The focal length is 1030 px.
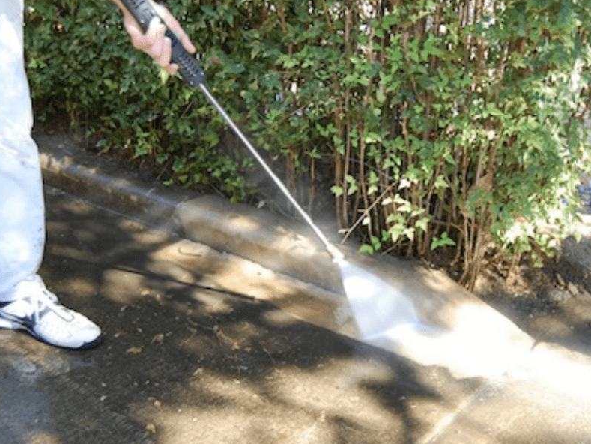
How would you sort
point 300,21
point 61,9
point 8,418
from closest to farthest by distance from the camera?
point 8,418 < point 300,21 < point 61,9

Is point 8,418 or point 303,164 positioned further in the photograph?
point 303,164

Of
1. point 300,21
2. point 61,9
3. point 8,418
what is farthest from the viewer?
point 61,9

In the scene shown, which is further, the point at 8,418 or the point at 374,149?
the point at 374,149

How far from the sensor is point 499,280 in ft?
14.1

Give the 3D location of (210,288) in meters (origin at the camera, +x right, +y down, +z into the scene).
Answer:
(-0.35, 0.28, 4.29)

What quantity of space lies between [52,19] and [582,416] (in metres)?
3.00

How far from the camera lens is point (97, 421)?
11.2 ft

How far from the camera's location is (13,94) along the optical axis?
11.8 feet

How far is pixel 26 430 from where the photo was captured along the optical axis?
3.36 metres

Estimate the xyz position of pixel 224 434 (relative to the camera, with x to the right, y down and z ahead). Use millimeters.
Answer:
(-232, 694, 3376)

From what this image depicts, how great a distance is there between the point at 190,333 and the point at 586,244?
5.70ft

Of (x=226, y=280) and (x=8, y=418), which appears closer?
(x=8, y=418)

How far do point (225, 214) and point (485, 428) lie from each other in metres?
1.64

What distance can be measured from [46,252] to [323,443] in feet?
5.82

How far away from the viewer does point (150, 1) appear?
352 centimetres

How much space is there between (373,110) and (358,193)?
0.47 m

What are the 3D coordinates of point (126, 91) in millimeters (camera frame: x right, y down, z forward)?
(-788, -607, 4819)

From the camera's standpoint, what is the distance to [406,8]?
148 inches

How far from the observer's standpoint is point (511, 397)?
3.65 metres

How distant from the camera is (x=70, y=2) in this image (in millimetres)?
4779

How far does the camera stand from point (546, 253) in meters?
4.22

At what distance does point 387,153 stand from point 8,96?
4.73ft
